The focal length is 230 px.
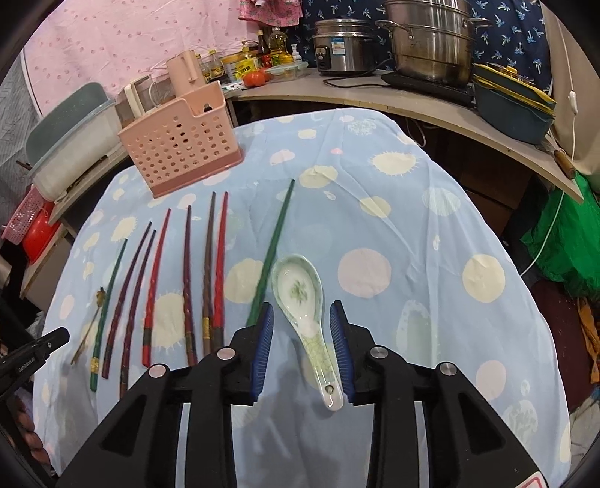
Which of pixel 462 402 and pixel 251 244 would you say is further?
pixel 251 244

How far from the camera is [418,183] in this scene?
250mm

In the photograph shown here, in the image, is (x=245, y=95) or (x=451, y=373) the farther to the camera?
(x=245, y=95)

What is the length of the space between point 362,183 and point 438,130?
384mm

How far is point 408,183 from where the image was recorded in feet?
0.833

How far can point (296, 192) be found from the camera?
28.1 centimetres

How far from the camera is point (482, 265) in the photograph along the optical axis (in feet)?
0.546

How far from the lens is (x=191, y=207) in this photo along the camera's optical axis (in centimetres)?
31.1

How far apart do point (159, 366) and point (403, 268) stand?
0.188 metres

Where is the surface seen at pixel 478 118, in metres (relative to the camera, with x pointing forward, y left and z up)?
(0.377, -0.439, 0.332)

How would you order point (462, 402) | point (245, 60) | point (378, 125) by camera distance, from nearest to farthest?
point (462, 402) < point (378, 125) < point (245, 60)

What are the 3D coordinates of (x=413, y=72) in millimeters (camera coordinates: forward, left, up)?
(468, -327, 528)

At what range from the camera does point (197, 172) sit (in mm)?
352

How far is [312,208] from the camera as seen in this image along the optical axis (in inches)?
10.07

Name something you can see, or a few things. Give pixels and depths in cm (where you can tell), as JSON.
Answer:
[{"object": "rice cooker", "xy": [341, 45]}, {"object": "white ceramic spoon", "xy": [300, 293], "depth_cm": 17.3}, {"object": "table", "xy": [488, 375]}, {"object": "dark lidded container", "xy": [514, 109]}]

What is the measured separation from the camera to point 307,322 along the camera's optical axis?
0.162 m

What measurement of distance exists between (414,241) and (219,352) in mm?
192

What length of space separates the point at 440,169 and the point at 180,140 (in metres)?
0.387
